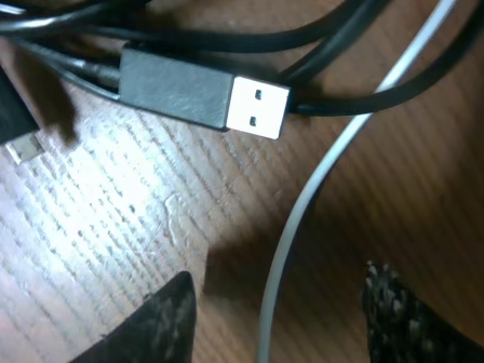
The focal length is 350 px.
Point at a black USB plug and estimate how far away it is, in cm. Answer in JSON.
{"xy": [217, 99], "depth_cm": 8.1}
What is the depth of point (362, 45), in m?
0.089
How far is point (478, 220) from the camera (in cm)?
9.8
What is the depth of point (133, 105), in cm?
8.5
